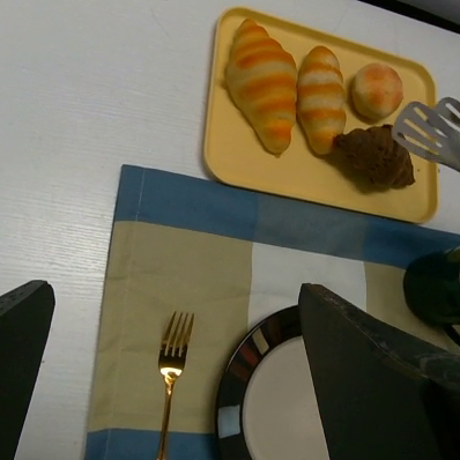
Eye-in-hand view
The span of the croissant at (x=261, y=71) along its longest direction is twelve centimetres.
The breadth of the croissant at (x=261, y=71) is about seven centimetres.
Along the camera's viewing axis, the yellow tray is fifty centimetres out.
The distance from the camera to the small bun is fifty-three centimetres.
